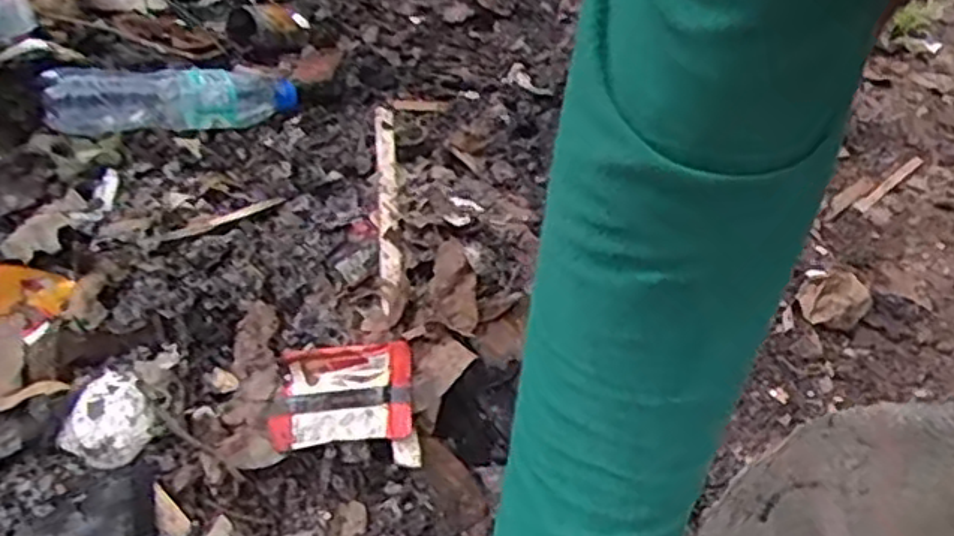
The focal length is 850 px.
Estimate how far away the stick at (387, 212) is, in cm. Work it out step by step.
Opposite edges: (379, 106), (391, 312)
Real size ≈ 18.2 cm
Size in pixels = √((391 - 379)² + (312 - 106)²) = 206 px
Depth = focal length · real size / size in pixels = 850 · 18.2 / 206 = 75.1 cm
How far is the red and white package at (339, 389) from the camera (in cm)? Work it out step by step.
Opposite edges: (266, 421), (413, 421)
Real size ≈ 10.3 cm
Size in pixels = 413 - 266 = 147 px
Depth = focal length · real size / size in pixels = 850 · 10.3 / 147 = 59.6 cm
